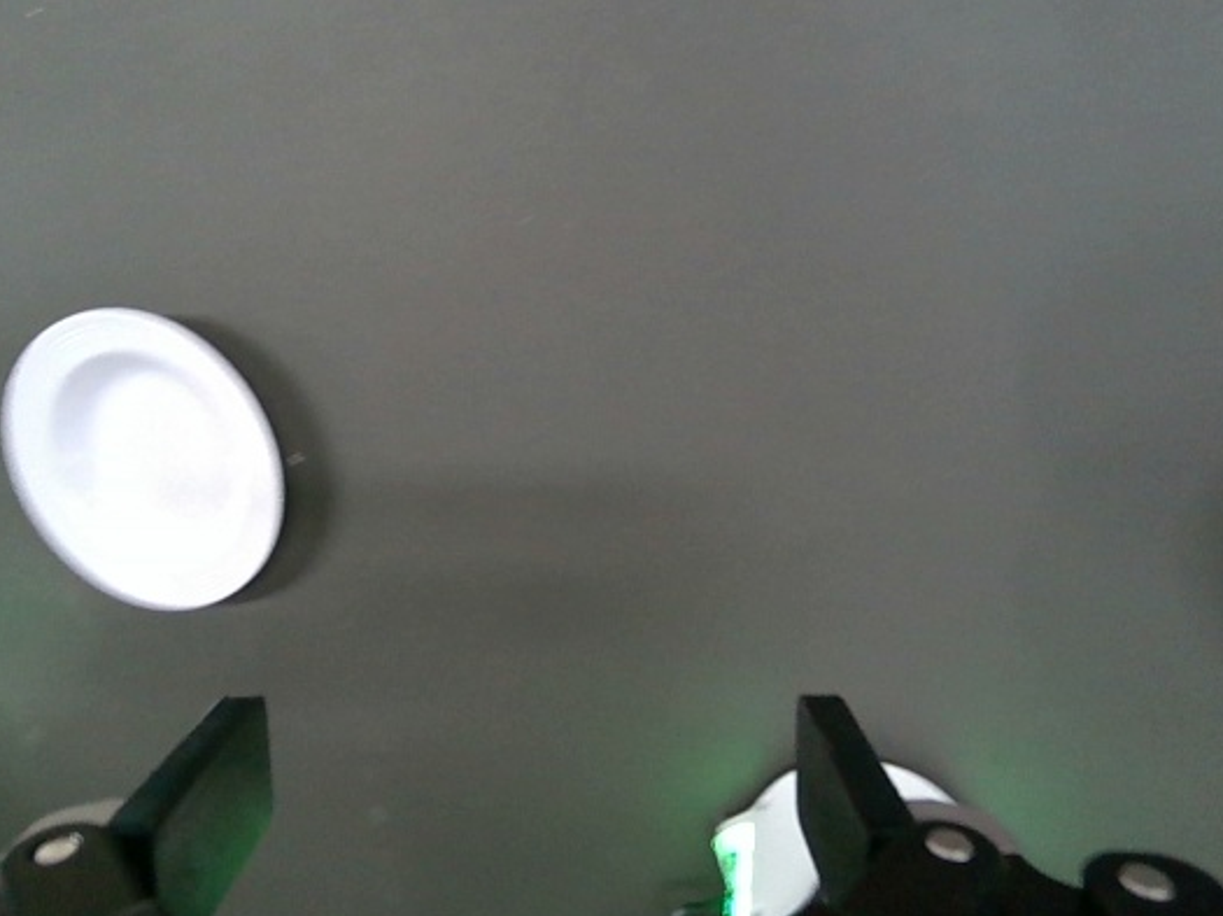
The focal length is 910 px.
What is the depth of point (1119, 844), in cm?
55.4
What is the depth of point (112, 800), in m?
0.782
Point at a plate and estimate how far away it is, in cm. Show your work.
Pixel: (140, 453)
Edges: (29, 345), (257, 572)
Apparent size = sqrt((257 - 29)^2 + (572 - 345)^2) = 322 px
True size ≈ 22.2 cm
Distance from the camera = focal length * true size / apparent size = 910 * 22.2 / 322 = 62.7 cm
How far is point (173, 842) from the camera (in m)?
0.117
